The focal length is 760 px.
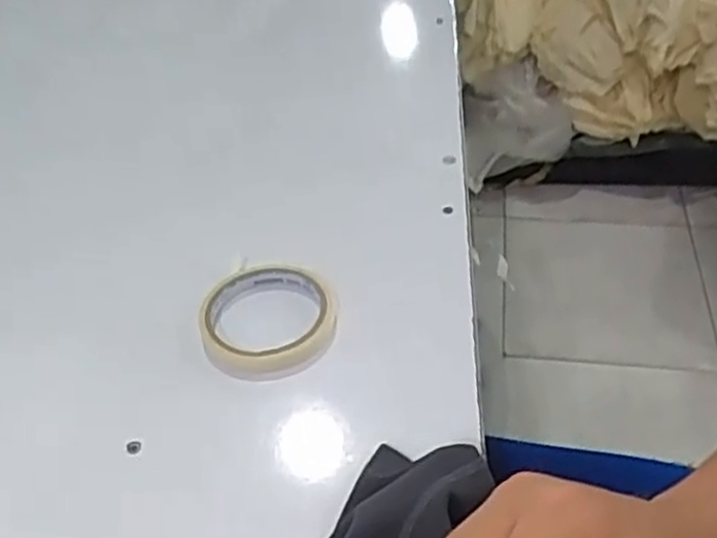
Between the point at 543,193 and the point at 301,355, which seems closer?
the point at 301,355

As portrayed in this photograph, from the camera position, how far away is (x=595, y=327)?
163.0 centimetres

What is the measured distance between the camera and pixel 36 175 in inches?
54.43

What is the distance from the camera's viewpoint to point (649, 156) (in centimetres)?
171.2

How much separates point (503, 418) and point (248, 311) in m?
0.94

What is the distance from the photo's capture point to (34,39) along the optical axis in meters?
1.14

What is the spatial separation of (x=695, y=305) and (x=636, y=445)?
40.2 centimetres

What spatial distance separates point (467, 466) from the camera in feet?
1.37

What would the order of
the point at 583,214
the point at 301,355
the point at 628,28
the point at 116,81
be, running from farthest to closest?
the point at 583,214 > the point at 628,28 > the point at 116,81 > the point at 301,355

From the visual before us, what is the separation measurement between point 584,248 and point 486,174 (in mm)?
281

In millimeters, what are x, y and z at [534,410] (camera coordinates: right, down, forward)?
(323, 261, 1399)

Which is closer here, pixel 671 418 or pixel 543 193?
pixel 671 418

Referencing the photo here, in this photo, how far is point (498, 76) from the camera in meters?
1.81

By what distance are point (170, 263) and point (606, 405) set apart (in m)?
0.95

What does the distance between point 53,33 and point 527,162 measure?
1056 mm

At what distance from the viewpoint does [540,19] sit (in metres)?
1.74

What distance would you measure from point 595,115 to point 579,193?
18.2 centimetres

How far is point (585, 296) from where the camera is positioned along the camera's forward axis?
165.3 centimetres

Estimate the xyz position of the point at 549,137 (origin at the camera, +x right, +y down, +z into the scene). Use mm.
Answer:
(425, -292, 1691)

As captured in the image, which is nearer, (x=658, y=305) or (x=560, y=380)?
(x=560, y=380)

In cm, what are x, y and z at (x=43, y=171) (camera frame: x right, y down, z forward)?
(-57.0, -17.6, 137.8)

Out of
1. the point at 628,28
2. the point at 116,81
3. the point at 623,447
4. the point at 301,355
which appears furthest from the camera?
the point at 628,28

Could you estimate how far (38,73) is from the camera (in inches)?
47.37
